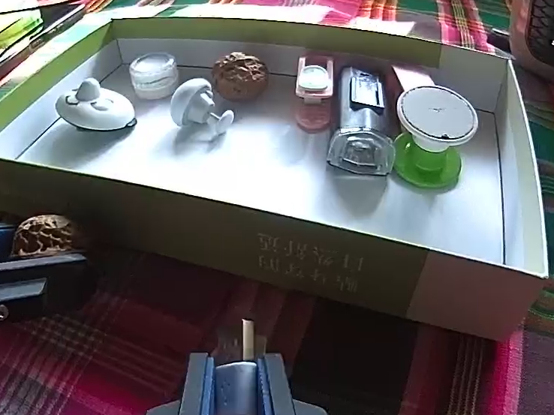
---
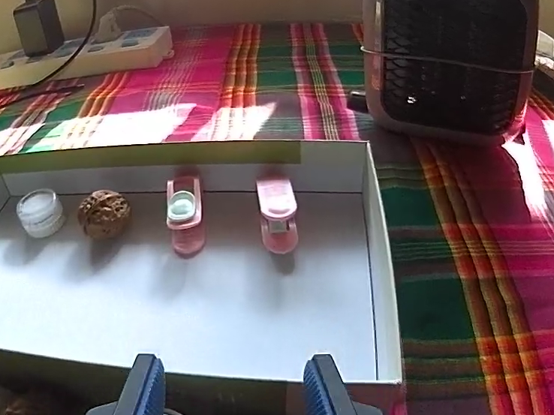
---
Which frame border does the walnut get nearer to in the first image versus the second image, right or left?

Right.

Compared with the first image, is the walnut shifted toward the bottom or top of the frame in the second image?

Bottom.

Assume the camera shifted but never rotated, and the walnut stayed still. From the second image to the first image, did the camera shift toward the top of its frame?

No.

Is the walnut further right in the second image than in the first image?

No.

